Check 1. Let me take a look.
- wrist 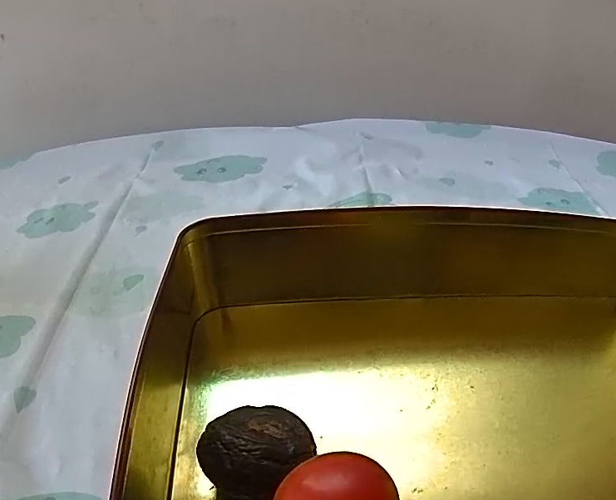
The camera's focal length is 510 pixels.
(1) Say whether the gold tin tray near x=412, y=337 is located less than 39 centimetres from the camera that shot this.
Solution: yes
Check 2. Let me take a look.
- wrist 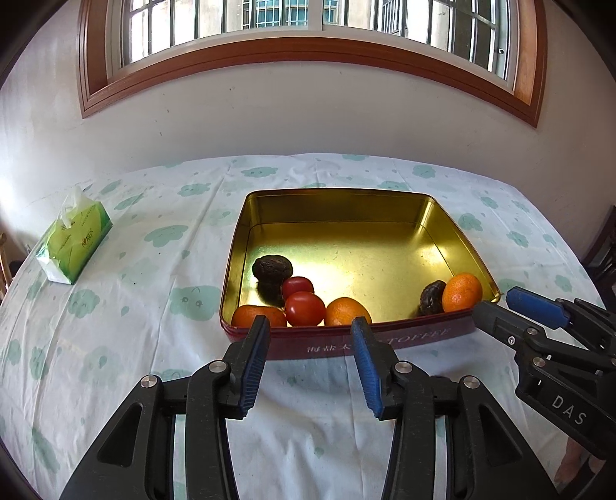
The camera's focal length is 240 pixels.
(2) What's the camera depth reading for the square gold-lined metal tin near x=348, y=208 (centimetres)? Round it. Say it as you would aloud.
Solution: twenty-nine centimetres
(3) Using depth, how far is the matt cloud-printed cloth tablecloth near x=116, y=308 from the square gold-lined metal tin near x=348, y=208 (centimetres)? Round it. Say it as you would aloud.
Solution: thirty-one centimetres
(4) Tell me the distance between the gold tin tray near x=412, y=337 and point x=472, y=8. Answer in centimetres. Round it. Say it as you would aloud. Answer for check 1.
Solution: forty-four centimetres
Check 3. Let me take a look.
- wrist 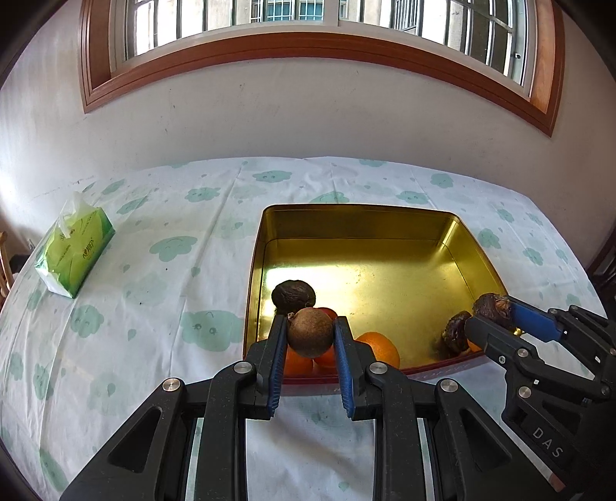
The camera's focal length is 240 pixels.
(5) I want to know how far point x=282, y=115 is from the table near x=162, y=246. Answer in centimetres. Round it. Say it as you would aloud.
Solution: forty-two centimetres
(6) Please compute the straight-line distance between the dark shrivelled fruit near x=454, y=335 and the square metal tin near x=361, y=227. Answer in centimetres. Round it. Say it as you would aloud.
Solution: sixteen centimetres
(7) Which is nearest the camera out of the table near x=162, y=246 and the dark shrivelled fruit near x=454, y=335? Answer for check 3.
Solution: the dark shrivelled fruit
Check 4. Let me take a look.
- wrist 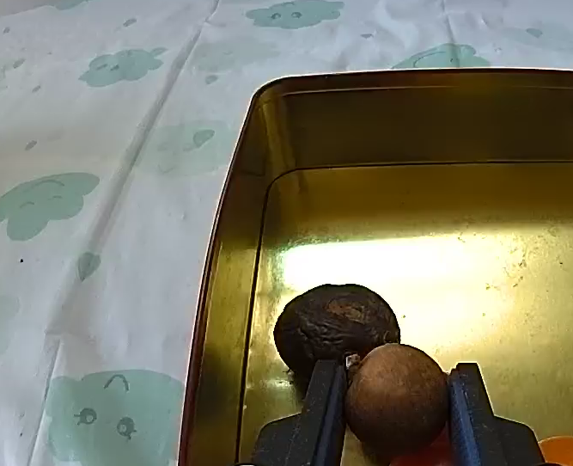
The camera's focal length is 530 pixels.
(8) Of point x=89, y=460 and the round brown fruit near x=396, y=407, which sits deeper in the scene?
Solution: point x=89, y=460
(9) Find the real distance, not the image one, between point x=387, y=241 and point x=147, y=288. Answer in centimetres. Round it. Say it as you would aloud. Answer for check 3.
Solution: twenty-nine centimetres
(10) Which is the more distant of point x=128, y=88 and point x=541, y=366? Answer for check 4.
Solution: point x=128, y=88
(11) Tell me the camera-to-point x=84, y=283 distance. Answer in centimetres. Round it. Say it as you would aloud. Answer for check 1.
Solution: twenty-seven centimetres
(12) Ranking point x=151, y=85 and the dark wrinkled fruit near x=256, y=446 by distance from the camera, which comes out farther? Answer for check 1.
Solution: point x=151, y=85
